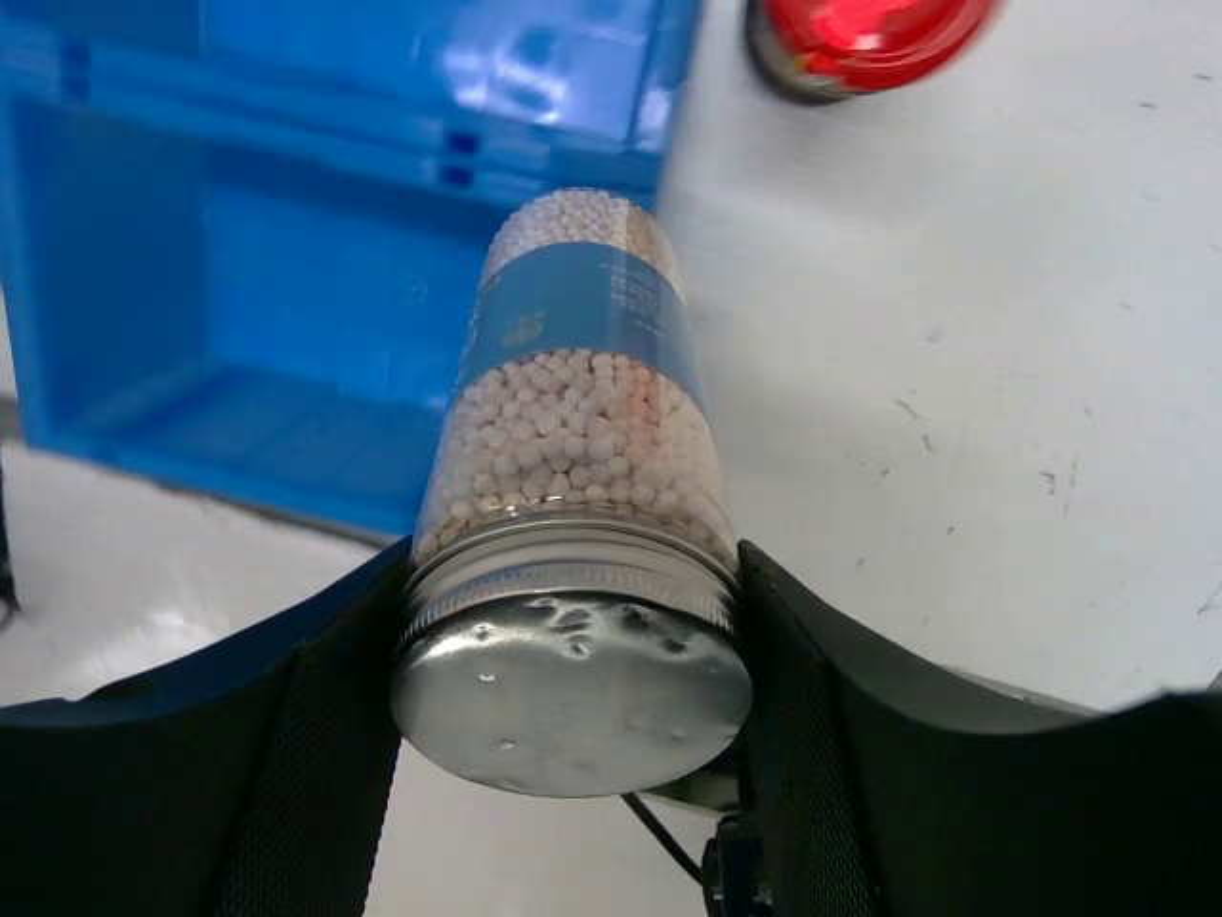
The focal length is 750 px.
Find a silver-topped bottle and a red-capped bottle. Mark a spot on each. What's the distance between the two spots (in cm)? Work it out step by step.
Silver-topped bottle: pixel (569, 667), depth ≈ 10.8 cm
Red-capped bottle: pixel (816, 48), depth ≈ 20.5 cm
Difference in the image plane ≈ 15.8 cm
Depth difference = 20.5 − 10.8 = 9.7 cm
Distance = √(difference in the image plane² + depth difference²) = √(15.8² + 9.7²) = 18.5 cm
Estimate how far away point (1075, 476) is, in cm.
38.7
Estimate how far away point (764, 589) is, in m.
0.116
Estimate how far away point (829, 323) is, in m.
0.369
